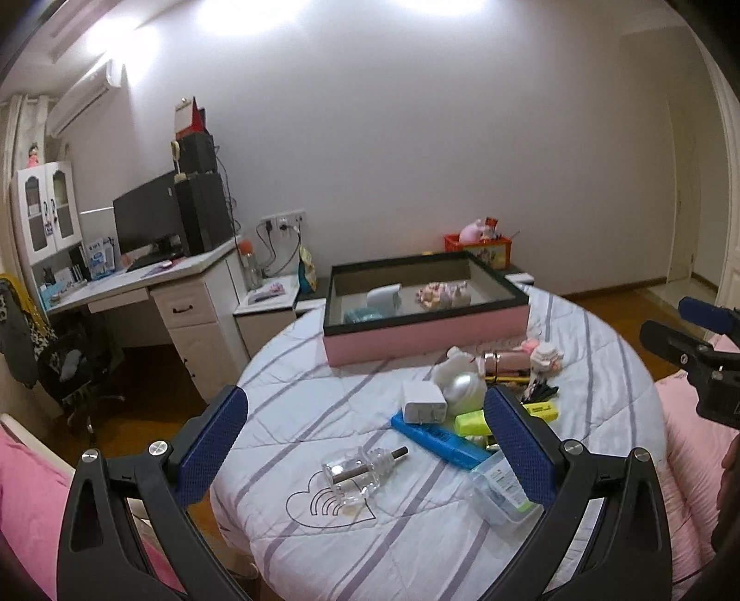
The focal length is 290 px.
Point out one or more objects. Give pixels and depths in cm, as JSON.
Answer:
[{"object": "purple-striped white cover", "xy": [416, 546], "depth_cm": 14.2}, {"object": "dark stem", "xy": [354, 474], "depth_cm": 20.3}, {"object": "white plug charger", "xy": [423, 401], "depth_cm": 23.9}]

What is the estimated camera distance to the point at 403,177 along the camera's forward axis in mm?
1352

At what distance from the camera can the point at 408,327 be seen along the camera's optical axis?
0.34m

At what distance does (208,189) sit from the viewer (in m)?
1.11

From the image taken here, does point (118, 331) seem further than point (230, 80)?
Yes

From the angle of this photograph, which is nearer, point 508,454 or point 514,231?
point 508,454

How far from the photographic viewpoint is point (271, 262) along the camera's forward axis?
1497 millimetres

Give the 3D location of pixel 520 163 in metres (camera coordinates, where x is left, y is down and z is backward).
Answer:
(-0.908, -0.814, -1.319)

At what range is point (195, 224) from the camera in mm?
1073

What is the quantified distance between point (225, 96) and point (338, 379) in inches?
62.71

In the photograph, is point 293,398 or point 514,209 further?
point 514,209

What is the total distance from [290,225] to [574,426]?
1.46 m

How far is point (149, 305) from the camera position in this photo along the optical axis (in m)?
1.61

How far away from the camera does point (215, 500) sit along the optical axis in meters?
0.19

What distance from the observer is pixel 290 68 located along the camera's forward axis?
1.06 m

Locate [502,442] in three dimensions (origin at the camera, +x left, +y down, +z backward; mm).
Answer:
(-50, 50, -85)

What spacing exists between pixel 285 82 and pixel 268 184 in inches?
22.73

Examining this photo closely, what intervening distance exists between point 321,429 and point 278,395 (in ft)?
0.25
